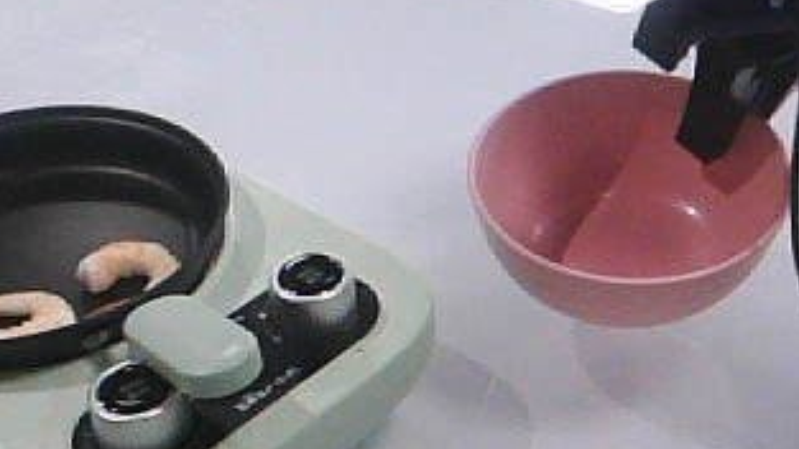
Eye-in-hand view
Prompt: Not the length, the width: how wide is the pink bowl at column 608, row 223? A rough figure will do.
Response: 132 mm.

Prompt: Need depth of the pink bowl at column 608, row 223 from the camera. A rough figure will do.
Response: 589 mm.

